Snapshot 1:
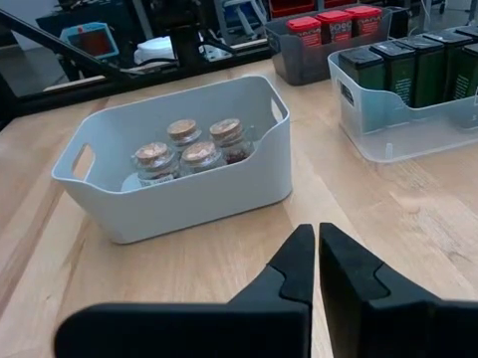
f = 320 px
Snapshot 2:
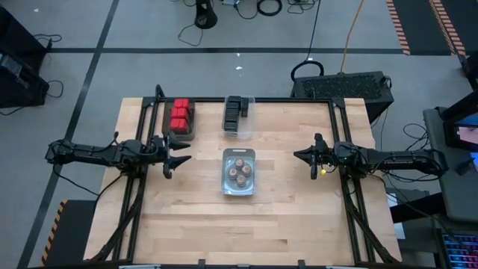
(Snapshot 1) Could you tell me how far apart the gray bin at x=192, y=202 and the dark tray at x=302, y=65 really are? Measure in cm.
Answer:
Estimated: 33.4 centimetres.
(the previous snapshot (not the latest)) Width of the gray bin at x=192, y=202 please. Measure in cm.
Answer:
Something like 17.7 centimetres.
